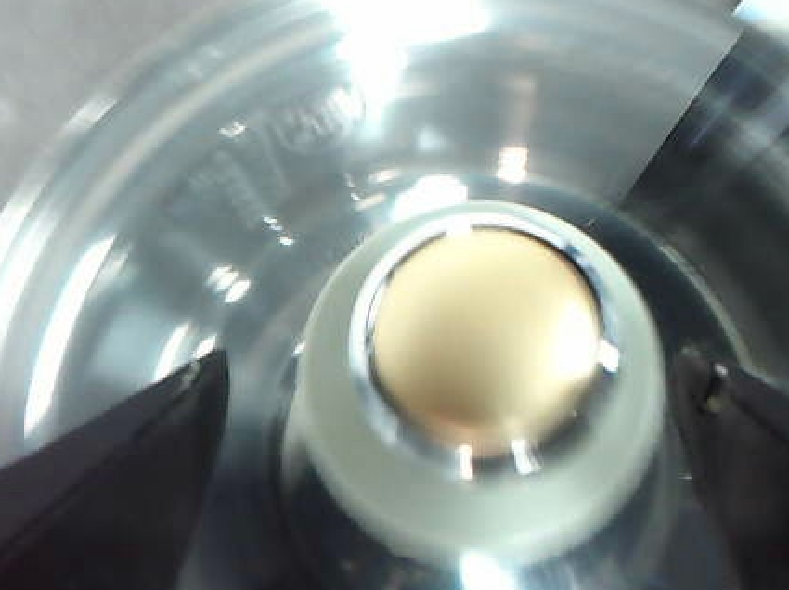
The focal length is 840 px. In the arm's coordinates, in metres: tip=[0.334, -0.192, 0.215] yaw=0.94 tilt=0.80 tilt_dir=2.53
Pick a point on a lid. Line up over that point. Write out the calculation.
Lid: pixel (240, 216)
Going straight down, the gripper lands at: (461, 415)
Error right in the picture ≈ -0.064 m
Error up in the picture ≈ 0.074 m
Picture right, in the arm's axes = (cos(yaw), sin(yaw)) = (cos(0.94), sin(0.94)) = (0.590, 0.808)
Picture up, in the arm's axes = (-sin(yaw), cos(yaw)) = (-0.808, 0.590)
Move = error right × picture right + error up × picture up = -0.064 × (0.590, 0.808) + 0.074 × (-0.808, 0.590) = (-0.098, -0.008) m
New position = tip + move = (0.334, -0.192) + (-0.098, -0.008) = (0.236, -0.200) m
Length of the move = √((-0.098)² + (-0.008)²) = 0.098 m
Lined up to begin with (within 0.02 m)? 0.098 ≥ 0.02, so no
